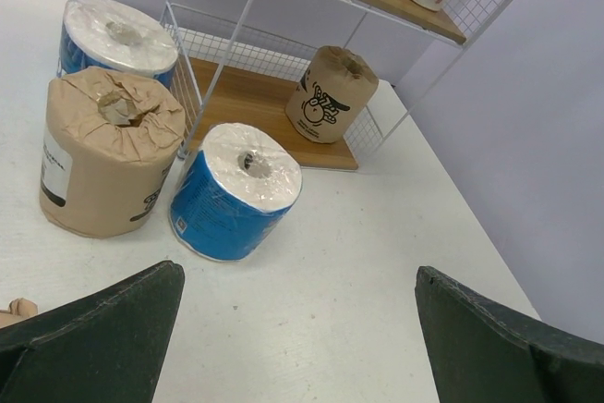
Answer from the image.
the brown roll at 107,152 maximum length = 0.149 m
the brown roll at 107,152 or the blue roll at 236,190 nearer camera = The brown roll
